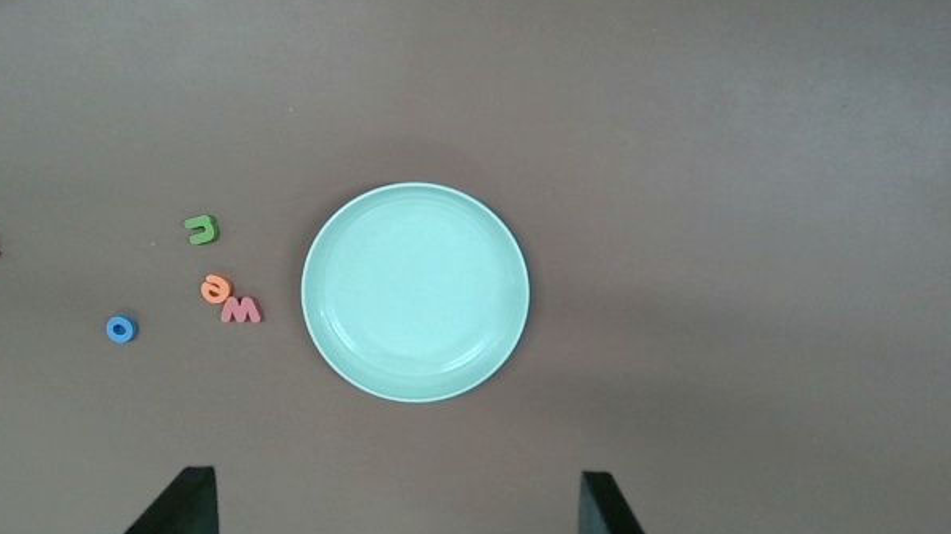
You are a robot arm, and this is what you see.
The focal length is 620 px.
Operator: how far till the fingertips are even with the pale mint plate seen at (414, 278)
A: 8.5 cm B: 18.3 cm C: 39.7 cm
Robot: C
